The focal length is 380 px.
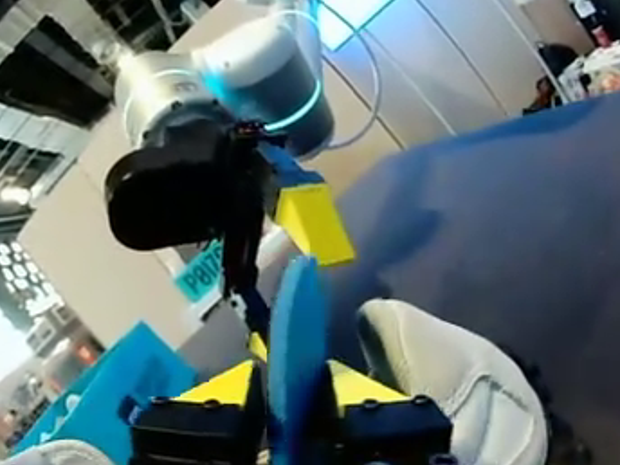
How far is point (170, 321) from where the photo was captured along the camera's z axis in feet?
7.817

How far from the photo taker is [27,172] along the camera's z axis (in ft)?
19.401

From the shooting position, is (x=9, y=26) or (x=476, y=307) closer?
(x=476, y=307)

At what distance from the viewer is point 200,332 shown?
87.7 cm

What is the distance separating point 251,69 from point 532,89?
8.784 feet

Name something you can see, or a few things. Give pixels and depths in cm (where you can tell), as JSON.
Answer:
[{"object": "insole", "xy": [300, 319]}, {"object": "shoe", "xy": [485, 411], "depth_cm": 9.8}]

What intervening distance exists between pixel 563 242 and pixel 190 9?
6.705 meters

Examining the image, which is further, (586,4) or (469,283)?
(586,4)

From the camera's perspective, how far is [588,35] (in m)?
1.694

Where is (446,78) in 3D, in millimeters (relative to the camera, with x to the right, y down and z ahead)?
(888, -983, 2209)

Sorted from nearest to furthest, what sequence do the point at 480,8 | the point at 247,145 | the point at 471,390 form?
the point at 471,390
the point at 247,145
the point at 480,8

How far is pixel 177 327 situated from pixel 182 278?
2.955ft

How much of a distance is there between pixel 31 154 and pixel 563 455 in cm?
801.2

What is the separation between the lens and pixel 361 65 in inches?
79.64

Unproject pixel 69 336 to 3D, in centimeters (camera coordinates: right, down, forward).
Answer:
(-255.8, 114.2, 339.4)

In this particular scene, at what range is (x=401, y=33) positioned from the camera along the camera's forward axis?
211.0 cm

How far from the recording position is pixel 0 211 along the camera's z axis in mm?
5869

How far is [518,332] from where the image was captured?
213 mm
